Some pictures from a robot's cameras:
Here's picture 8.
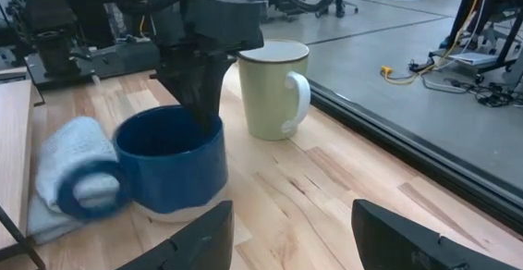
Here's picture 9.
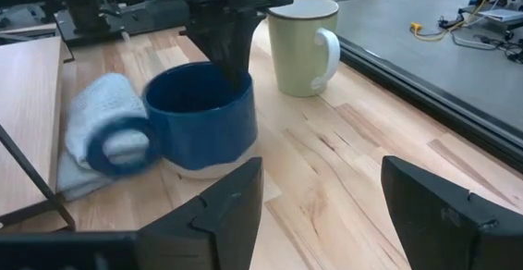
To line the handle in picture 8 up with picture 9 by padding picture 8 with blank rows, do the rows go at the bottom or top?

Bottom.

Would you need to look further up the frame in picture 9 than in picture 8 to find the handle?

Yes.

